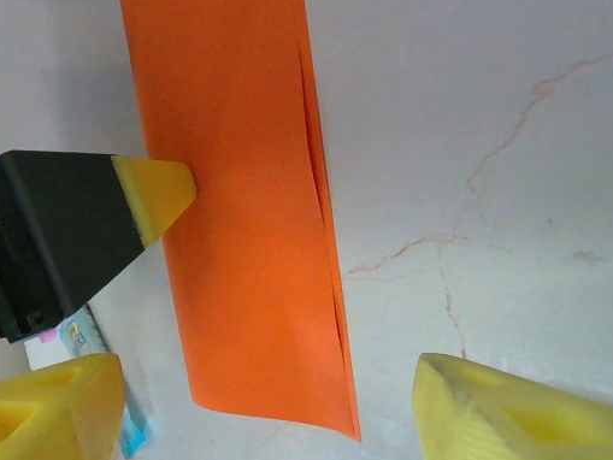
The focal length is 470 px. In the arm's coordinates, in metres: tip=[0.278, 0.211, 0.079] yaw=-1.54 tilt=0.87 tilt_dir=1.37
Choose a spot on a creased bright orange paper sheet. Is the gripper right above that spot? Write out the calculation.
Creased bright orange paper sheet: pixel (214, 18)
Going straight down, the gripper lands at: (445, 281)
Error right in the picture ≈ -0.109 m
Error up in the picture ≈ 0.077 m
Picture right, in the arm's axes = (cos(yaw), sin(yaw)) = (cos(-1.54), sin(-1.54)) = (0.031, -1.000)
Picture up, in the arm's axes = (-sin(yaw), cos(yaw)) = (1.000, 0.031)
Move = error right × picture right + error up × picture up = -0.109 × (0.031, -1.000) + 0.077 × (1.000, 0.031) = (0.074, 0.111) m
New position = tip + move = (0.278, 0.211) + (0.074, 0.111) = (0.352, 0.322) m
Distance to move = √(0.074² + 0.111²) = 0.133 m
Lined up (within 0.02 m)? 0.133 ≥ 0.02, so no
